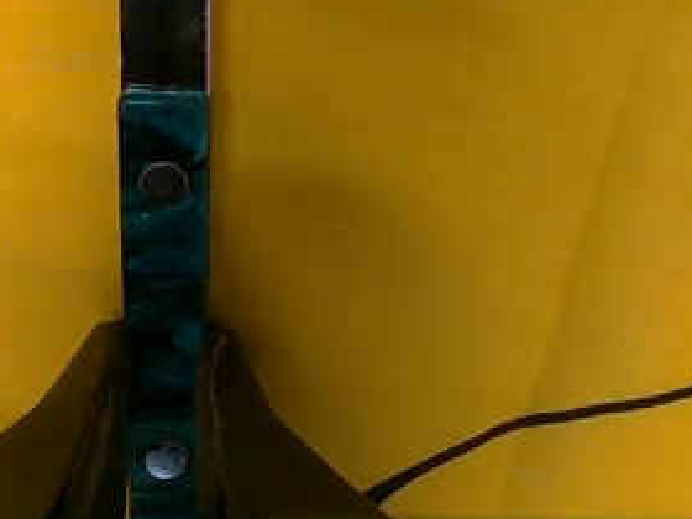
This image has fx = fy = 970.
Query: the depth at the spot at (322, 238) in cm? Tell me briefly.
Result: Around 13.9 cm.
Query: Can you tell how far the spot at (616, 374) is from the camera in cm? Tell me briefly.
Result: Somewhere near 14.4 cm.
Query: Report the depth value at the spot at (431, 493). [cm] Answer in a sentence.
Result: That's 15.5 cm.
Query: What's the camera's distance to the spot at (495, 443) in cm? Tell me briefly.
Result: Around 15.0 cm.
Query: What's the range from the camera to the spot at (347, 455) in cm? Tell me briefly.
Result: 15.3 cm, roughly.
